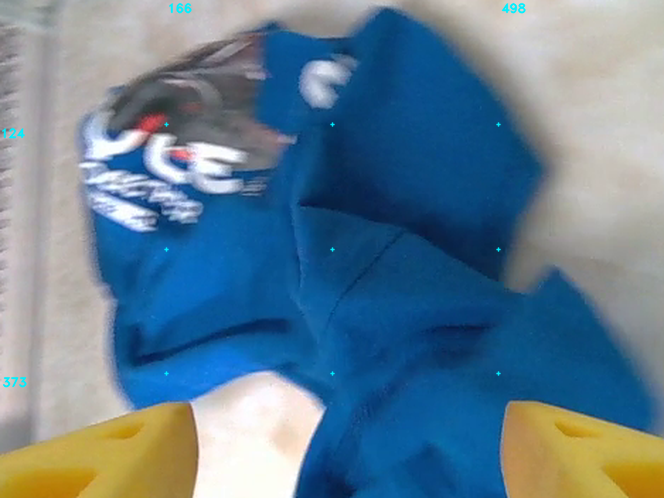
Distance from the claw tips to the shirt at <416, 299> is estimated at 10.3 centimetres.
